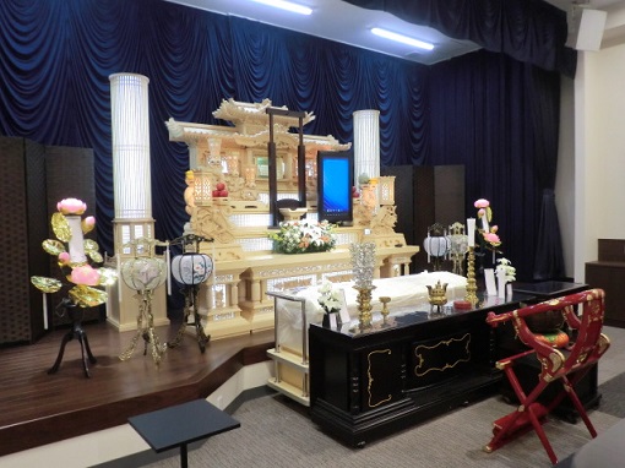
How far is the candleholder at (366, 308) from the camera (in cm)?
325.3
